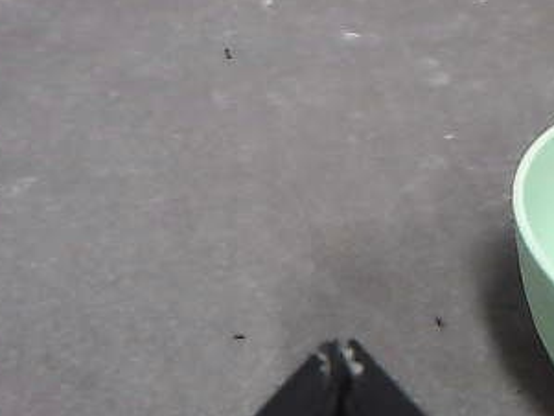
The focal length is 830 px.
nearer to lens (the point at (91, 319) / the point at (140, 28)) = point at (91, 319)
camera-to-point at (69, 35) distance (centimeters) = 55.6
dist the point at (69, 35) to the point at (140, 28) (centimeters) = 4.6
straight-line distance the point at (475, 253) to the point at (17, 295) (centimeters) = 18.4
